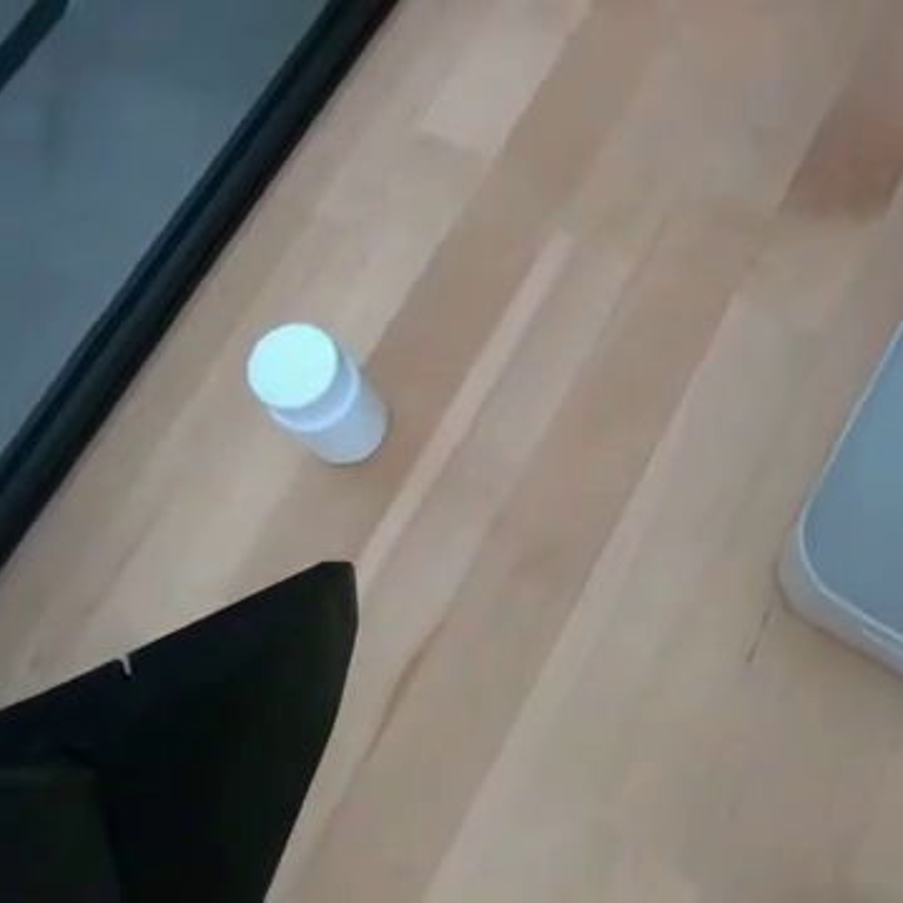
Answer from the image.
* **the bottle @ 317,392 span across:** 3.9 cm
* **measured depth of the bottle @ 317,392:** 31.4 cm
